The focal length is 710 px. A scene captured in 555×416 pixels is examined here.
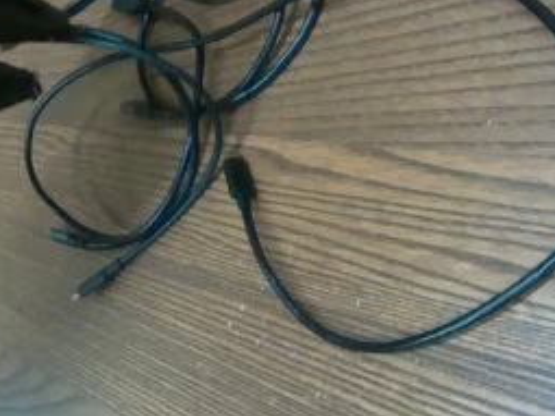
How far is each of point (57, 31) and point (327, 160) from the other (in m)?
0.139

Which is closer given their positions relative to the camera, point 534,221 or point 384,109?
point 534,221

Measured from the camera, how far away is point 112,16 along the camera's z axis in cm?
48.1

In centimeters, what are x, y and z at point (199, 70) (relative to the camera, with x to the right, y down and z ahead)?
(-4.5, -7.7, 40.0)

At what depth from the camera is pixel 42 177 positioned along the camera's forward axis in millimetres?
488

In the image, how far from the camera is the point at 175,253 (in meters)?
0.382

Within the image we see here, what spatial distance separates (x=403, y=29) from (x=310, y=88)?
5.2cm

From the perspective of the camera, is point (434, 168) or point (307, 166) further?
point (307, 166)

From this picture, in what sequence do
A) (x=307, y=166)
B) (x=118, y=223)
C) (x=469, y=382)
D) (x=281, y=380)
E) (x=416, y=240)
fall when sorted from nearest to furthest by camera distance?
(x=469, y=382)
(x=416, y=240)
(x=281, y=380)
(x=307, y=166)
(x=118, y=223)

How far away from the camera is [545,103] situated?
0.903 ft

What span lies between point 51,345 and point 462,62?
11.65 inches

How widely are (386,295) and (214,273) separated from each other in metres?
0.099

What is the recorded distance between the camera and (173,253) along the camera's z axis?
0.383 m

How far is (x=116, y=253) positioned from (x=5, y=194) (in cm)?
15.7

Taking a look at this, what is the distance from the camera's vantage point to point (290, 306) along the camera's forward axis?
0.321 metres

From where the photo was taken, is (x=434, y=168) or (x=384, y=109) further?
(x=384, y=109)

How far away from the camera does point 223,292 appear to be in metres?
0.352

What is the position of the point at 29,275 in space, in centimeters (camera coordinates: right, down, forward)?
(-17.2, 4.7, 47.2)

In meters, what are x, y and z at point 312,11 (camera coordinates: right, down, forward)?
(0.016, -0.096, 0.356)

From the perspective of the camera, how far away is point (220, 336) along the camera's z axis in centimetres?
34.7

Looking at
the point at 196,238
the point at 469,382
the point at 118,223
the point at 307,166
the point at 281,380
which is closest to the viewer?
the point at 469,382

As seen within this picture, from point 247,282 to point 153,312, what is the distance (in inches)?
2.69

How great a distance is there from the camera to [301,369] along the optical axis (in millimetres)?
313
